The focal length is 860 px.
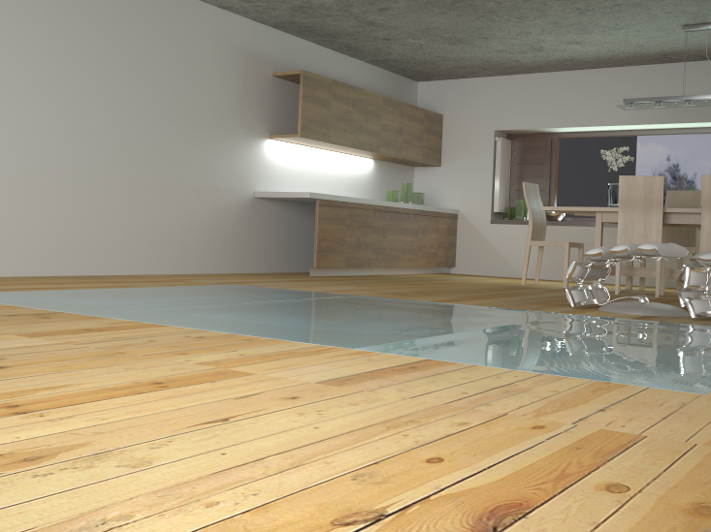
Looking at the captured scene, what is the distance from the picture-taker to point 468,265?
10754 millimetres

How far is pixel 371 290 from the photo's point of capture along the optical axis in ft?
21.2

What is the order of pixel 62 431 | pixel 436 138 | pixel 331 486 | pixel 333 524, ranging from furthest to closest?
1. pixel 436 138
2. pixel 62 431
3. pixel 331 486
4. pixel 333 524

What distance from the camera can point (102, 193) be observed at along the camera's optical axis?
6.72 metres

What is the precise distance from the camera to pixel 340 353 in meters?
2.82

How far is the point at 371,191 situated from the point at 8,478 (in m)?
9.12

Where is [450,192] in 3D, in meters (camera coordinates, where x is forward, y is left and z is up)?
(10.87, -1.19, 0.93)

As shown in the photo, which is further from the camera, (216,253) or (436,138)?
(436,138)

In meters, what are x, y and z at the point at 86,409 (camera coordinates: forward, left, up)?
(1.76, 0.55, -0.30)

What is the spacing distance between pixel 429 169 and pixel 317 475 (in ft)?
32.3

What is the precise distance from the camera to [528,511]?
1242 millimetres

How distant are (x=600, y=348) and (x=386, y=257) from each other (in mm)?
6064

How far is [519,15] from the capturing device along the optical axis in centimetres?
773

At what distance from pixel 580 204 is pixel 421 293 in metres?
4.72

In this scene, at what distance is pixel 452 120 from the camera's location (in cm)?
1085

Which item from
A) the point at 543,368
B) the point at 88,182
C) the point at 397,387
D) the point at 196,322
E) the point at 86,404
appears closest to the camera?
the point at 86,404

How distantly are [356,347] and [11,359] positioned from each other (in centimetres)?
115

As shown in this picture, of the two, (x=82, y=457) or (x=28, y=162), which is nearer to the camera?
(x=82, y=457)

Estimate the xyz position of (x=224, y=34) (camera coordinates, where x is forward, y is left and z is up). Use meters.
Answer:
(7.85, 1.21, 2.15)

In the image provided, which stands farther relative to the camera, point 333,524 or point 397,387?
point 397,387

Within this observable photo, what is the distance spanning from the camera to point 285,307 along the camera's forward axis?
4.51 metres

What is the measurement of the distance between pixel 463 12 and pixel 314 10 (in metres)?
1.34

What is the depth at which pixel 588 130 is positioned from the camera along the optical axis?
33.6 ft
